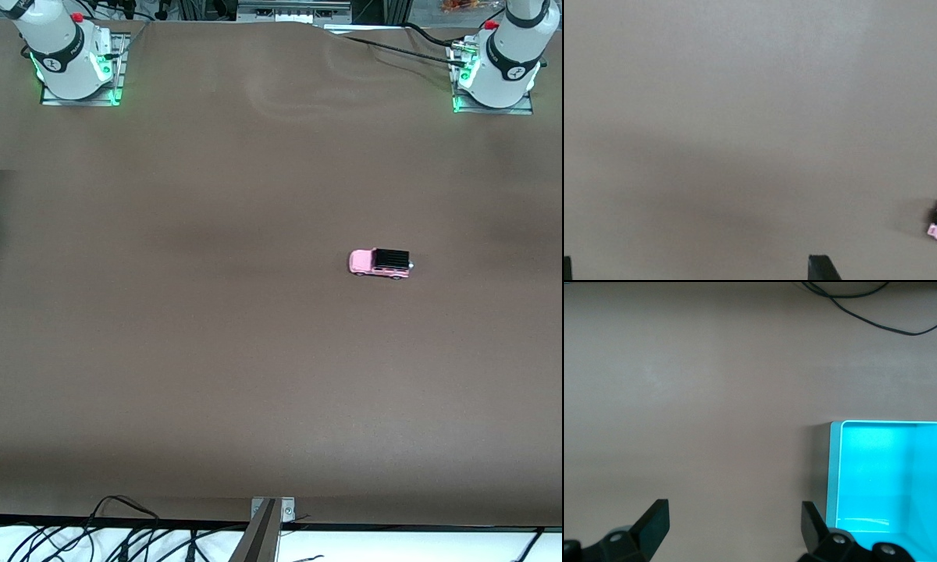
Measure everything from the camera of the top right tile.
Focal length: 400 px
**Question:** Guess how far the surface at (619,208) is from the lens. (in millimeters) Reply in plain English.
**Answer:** Along the camera's viewing axis, the surface at (619,208) is 559 millimeters out.

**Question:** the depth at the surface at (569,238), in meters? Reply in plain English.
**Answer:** Along the camera's viewing axis, the surface at (569,238) is 0.566 meters out.

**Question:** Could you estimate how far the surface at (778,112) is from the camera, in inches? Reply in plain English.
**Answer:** The depth of the surface at (778,112) is 21.2 inches.

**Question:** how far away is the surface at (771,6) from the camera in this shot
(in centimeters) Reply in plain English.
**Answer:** Seen from the camera, the surface at (771,6) lies at a depth of 51.3 centimeters.

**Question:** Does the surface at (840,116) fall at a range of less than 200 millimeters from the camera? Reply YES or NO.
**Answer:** NO.

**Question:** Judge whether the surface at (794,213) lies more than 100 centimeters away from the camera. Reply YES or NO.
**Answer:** NO.

